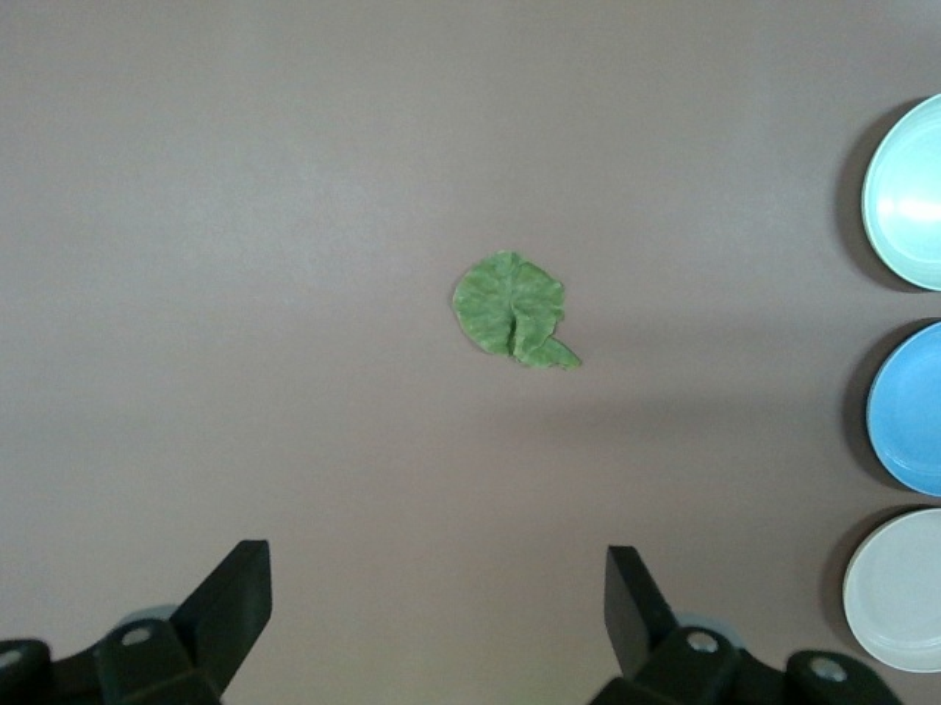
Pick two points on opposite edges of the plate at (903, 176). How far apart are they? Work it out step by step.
Actual size ≈ 15.3 cm
Edges: (901, 119), (901, 275)
Size in pixels = 275 − 119 = 156 px
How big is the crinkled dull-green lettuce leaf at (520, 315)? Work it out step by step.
Actual size ≈ 14.4 cm
Edges: (465, 275), (574, 354)
Size in pixels = √((574 − 465)² + (354 − 275)²) = 135 px
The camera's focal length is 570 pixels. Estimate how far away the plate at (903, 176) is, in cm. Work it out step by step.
Distance from the camera = focal length × actual size ÷ size in pixels = 570 × 15.3 ÷ 156 = 55.9 cm
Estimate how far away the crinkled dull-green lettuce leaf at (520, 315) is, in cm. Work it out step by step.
Distance from the camera = focal length × actual size ÷ size in pixels = 570 × 14.4 ÷ 135 = 60.8 cm
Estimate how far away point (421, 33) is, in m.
0.567
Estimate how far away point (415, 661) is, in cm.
66.9
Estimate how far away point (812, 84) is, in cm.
57.4
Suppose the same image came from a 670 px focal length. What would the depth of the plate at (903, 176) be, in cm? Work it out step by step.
Distance from the camera = focal length × actual size ÷ size in pixels = 670 × 15.3 ÷ 156 = 65.7 cm
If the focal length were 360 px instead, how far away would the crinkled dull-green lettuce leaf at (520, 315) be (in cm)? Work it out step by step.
Distance from the camera = focal length × actual size ÷ size in pixels = 360 × 14.4 ÷ 135 = 38.4 cm
